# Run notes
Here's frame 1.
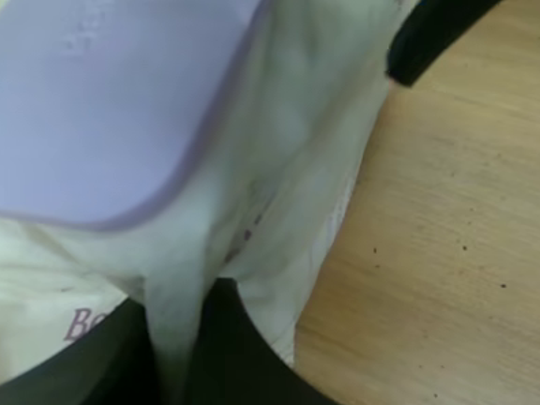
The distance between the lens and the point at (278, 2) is 123 millimetres.
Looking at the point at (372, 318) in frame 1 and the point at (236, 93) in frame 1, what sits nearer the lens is the point at (236, 93) in frame 1.
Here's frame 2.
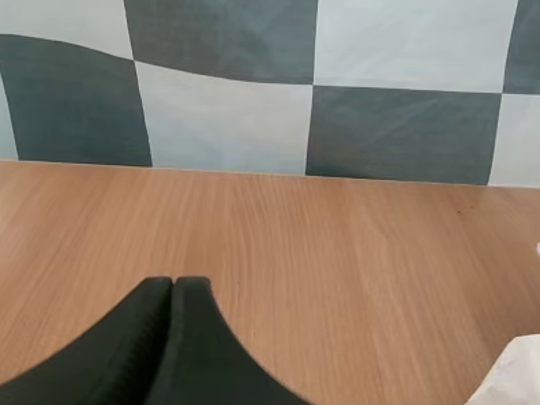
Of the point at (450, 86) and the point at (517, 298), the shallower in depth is the point at (517, 298).
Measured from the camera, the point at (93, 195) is 418 millimetres away.
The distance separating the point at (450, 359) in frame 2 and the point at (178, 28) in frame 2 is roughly 309 millimetres.
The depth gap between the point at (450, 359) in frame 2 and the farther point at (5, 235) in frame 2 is 74 millimetres.
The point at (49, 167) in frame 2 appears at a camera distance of 453 millimetres.
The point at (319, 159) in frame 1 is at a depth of 147 millimetres.
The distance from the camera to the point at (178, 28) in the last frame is 419 millimetres.
